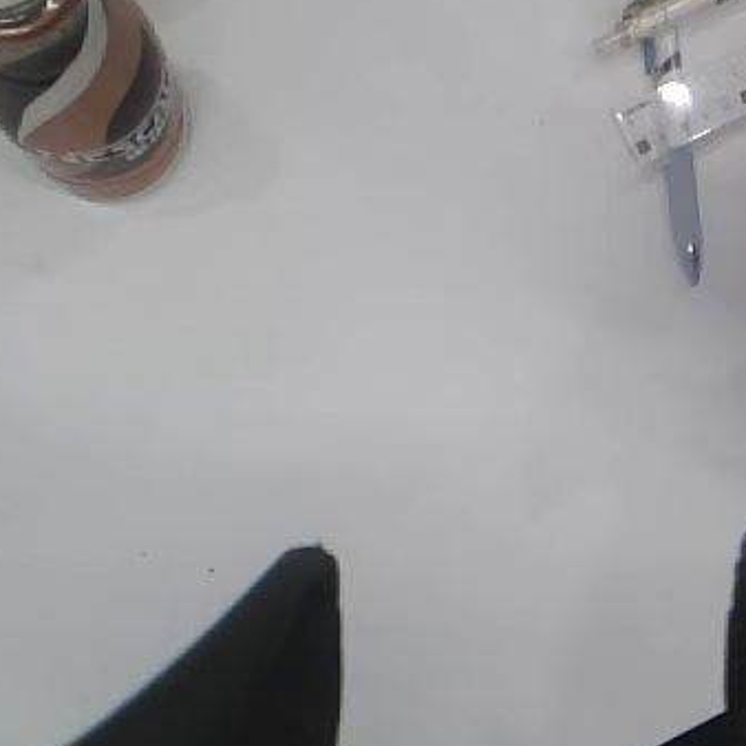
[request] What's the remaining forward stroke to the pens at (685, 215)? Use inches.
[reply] Estimated 12.8 in.
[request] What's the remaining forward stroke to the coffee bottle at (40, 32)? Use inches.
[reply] Estimated 7.4 in.
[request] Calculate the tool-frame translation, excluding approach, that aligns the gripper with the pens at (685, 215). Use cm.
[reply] The gripper should go 6.3 cm to the right and 3.8 cm down.
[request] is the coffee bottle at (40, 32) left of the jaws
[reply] yes
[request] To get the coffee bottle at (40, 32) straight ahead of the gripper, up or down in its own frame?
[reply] You'd move up.
